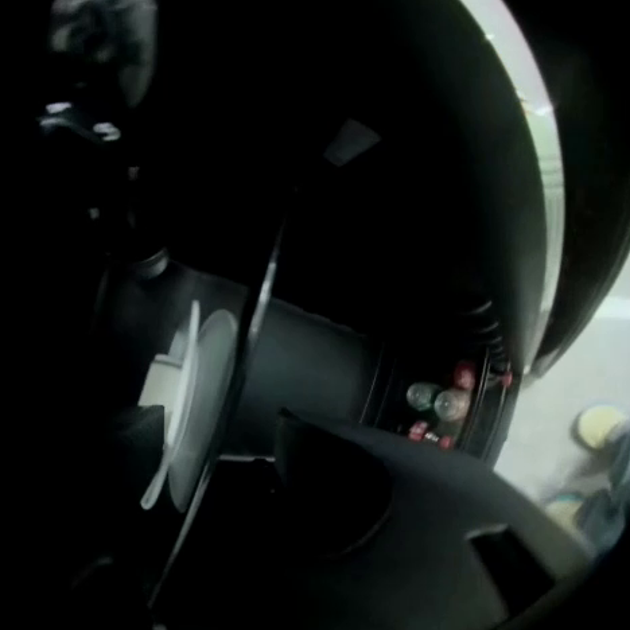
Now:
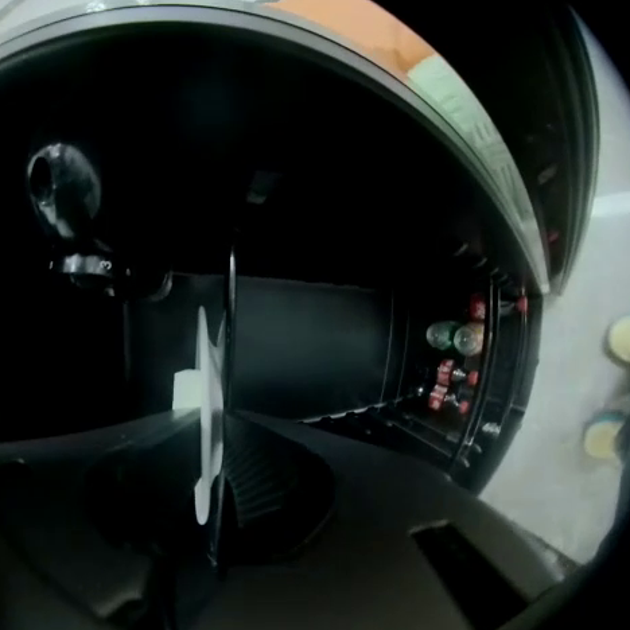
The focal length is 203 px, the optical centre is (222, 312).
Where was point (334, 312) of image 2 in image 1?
[321, 349]
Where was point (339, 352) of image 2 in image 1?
[317, 392]
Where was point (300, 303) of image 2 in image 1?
[291, 331]
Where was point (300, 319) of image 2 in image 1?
[286, 348]
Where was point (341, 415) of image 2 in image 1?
hidden
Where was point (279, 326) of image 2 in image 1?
[263, 349]
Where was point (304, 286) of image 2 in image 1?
[299, 313]
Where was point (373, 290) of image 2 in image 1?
[363, 336]
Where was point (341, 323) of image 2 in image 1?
[325, 362]
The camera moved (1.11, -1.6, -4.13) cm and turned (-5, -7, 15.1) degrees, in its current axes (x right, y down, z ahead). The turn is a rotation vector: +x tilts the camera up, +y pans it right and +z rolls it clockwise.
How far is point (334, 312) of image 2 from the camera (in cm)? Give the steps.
In image 1: (321, 349)
Lens distortion: too large to triangulate
Estimated depth ≈ 35.3 cm
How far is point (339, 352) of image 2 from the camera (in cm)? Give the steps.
In image 1: (317, 392)
Lens distortion: too large to triangulate
Estimated depth ≈ 35.5 cm
